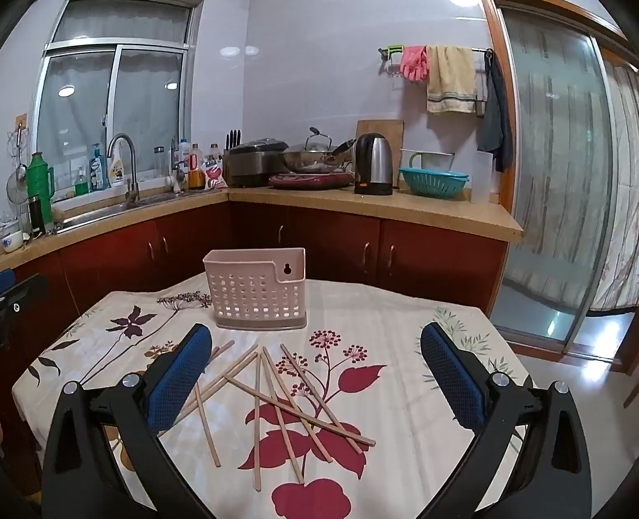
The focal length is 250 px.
How far does the point at (x=147, y=258) lie from the point of view of this shot? In mm, please. A rough figure will do.
Answer: 803
How far does the point at (x=324, y=436) lie from the point of view of this shot? In mm, please. A rough figure will do.
Answer: 268
How far does the point at (x=185, y=156) lie from the point of view of this shot? In mm, please. A rough figure will do.
Answer: 1240
How far does the point at (x=373, y=332) lie from the point of view of this shot? In mm, please. A rough figure will do.
Answer: 473
How far does the point at (x=179, y=185) lie from the point of view of this shot? In mm, please. A rough figure will do.
Answer: 1264
How far does the point at (x=402, y=222) lie from the point of view of this shot? In mm, please. A rough figure will do.
Answer: 693
What distance is there between the point at (x=402, y=222) and the point at (x=147, y=258)? In mm, please. A rough figure will do.
Answer: 905
Let me check the distance from the point at (x=179, y=185) to the point at (x=185, y=156). In mm, please. A rough figure will do.
Answer: 179
